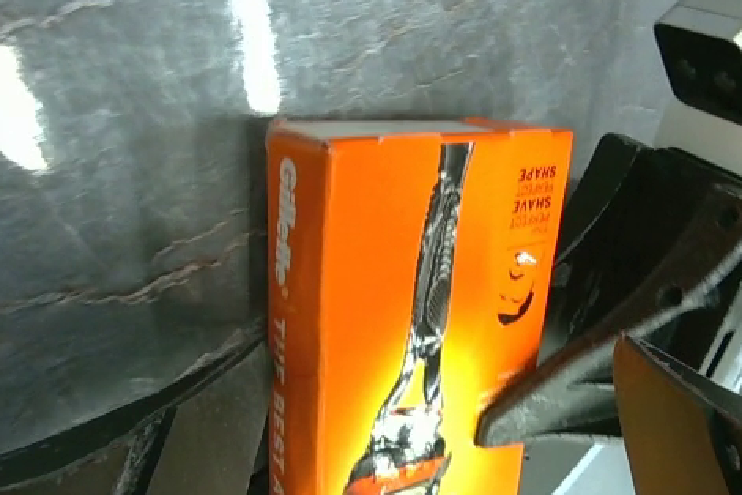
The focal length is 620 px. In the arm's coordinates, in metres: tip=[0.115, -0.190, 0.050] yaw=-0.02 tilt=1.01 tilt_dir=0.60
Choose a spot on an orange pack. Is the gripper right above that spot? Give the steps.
Orange pack: pixel (415, 227)
Spot straight below the gripper: (392, 332)
Gap right in the picture: about 0.006 m
Gap up in the picture: about 0.026 m
Picture right, in the arm's axes = (cos(yaw), sin(yaw)) = (cos(-0.02), sin(-0.02)) = (1.000, -0.020)
Picture up, in the arm's axes = (-sin(yaw), cos(yaw)) = (0.020, 1.000)
Move = gap right * picture right + gap up * picture up = 0.006 * (1.000, -0.020) + 0.026 * (0.020, 1.000) = (0.007, 0.026) m
New position = tip + move = (0.115, -0.190) + (0.007, 0.026) = (0.122, -0.164) m
Distance to move = sqrt(0.007^2 + 0.026^2) = 0.027 m
Lined up (within 0.02 m)? 0.027 >= 0.02, so no
